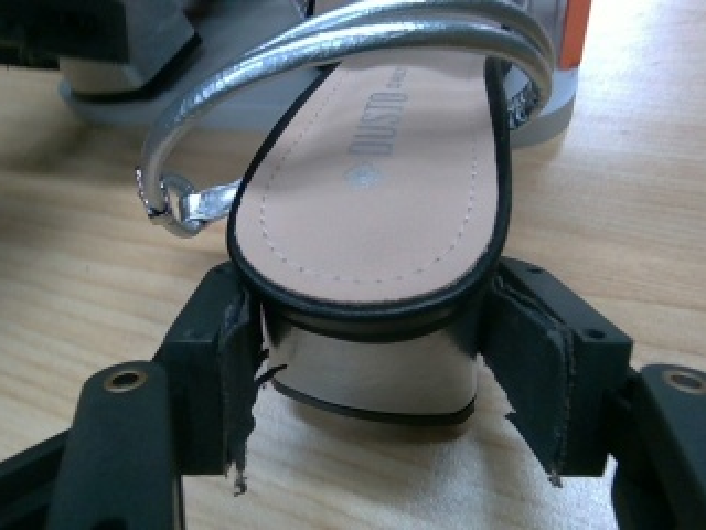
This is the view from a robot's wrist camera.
Q: What's the camera's distance to the spot at (371, 221)?
A: 8.2 centimeters.
Q: How far from the camera would you say the spot at (265, 122) is?
A: 19.9 centimeters.
Q: Find the distance between the spot at (9, 36) and the spot at (129, 325).
A: 10.0 centimeters.
Q: Could you check which is nearer to the camera, the spot at (332, 429) or the spot at (349, 383)?
A: The spot at (349, 383).
Q: Depth to the spot at (9, 436), please.
A: 13.6 centimeters.
Q: What depth does the camera see the spot at (129, 325) at?
A: 15.3 centimeters.
